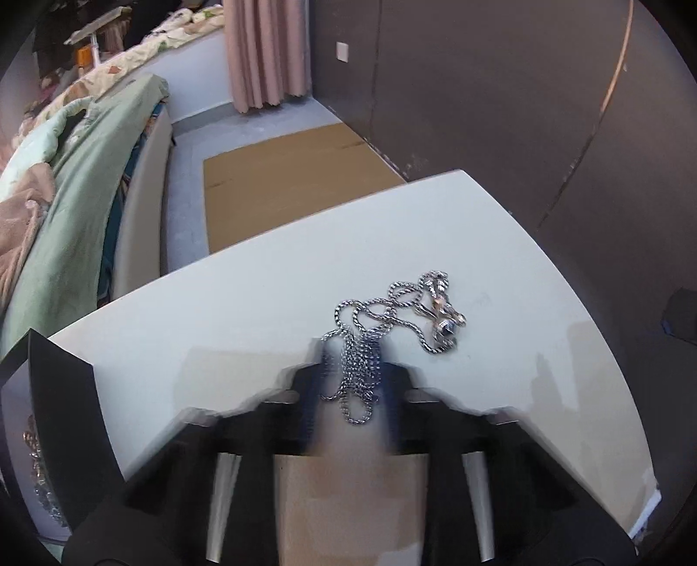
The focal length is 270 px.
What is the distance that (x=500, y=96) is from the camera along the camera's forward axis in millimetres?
409

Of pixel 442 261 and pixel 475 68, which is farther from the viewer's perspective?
pixel 475 68

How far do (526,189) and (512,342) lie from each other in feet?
1.66

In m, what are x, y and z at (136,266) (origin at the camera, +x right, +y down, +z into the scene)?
(-0.438, -0.027, 0.426)

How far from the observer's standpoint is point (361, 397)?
0.12m

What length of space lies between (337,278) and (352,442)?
8.8 centimetres

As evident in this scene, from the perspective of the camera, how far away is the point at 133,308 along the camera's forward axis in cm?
13.6

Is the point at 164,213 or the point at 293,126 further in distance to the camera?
the point at 293,126

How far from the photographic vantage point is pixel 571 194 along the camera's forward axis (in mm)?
365

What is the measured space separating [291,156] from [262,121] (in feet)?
1.48

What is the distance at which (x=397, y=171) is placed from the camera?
3.025 ft

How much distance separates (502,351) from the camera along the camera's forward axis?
0.420ft

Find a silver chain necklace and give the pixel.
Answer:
[392, 314]

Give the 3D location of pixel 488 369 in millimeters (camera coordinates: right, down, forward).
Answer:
(75, 48, 123)

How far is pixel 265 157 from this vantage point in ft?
3.20

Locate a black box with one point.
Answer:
(61, 392)

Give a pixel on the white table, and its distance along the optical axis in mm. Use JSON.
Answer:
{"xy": [244, 305], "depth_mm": 142}

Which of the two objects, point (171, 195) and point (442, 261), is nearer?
point (442, 261)

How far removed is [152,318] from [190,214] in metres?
0.84

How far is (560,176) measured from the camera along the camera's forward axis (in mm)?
373
